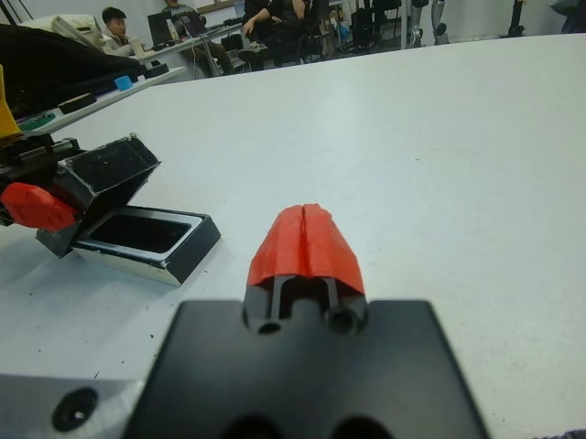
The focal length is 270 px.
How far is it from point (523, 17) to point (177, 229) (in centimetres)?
325.7

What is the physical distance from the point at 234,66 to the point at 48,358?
3.30m

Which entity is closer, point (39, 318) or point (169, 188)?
point (39, 318)

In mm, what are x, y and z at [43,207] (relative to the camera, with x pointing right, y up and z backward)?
(-162, 19, -168)

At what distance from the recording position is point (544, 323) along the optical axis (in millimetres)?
111

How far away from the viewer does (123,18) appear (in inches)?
87.35

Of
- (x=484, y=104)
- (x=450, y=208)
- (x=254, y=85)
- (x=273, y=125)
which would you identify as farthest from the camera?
(x=254, y=85)

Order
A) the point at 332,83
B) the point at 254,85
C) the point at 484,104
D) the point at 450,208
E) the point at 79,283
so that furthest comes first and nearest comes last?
1. the point at 254,85
2. the point at 332,83
3. the point at 484,104
4. the point at 79,283
5. the point at 450,208

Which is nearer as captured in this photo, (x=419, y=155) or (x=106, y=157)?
(x=106, y=157)

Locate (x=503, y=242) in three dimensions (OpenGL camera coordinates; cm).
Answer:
(10.7, -0.3, -14.5)

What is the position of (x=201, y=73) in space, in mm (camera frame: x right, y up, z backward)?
(-1023, 1666, -2779)

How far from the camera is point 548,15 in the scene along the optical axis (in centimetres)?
202.0

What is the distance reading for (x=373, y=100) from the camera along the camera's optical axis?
0.36 m

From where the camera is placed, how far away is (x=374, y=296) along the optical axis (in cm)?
13.7

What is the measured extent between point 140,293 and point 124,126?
531 mm

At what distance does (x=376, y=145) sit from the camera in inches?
10.22

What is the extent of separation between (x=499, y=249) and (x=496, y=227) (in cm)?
1.8

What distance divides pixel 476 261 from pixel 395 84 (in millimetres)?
339

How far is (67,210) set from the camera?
0.17 m

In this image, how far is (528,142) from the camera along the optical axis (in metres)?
0.21

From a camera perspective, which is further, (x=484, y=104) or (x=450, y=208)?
(x=484, y=104)

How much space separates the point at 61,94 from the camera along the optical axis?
91.0cm

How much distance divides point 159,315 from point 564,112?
35.7cm
